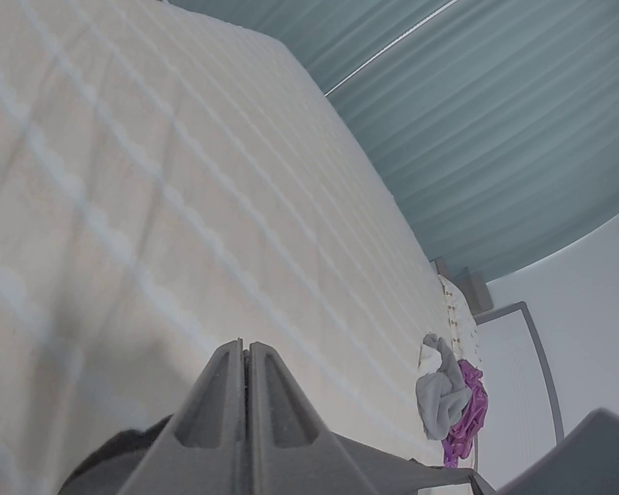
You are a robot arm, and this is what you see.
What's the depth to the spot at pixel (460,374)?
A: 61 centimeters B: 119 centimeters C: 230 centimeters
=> A
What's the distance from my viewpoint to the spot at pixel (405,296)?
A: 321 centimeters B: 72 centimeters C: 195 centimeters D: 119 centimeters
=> B
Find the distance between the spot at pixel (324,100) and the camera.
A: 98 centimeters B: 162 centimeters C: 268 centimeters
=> A
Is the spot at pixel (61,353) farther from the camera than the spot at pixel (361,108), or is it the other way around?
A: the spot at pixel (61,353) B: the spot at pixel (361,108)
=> B
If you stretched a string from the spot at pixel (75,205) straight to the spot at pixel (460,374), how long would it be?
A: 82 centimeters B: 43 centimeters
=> A
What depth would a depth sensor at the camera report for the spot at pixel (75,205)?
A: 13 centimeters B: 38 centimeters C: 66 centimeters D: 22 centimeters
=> A
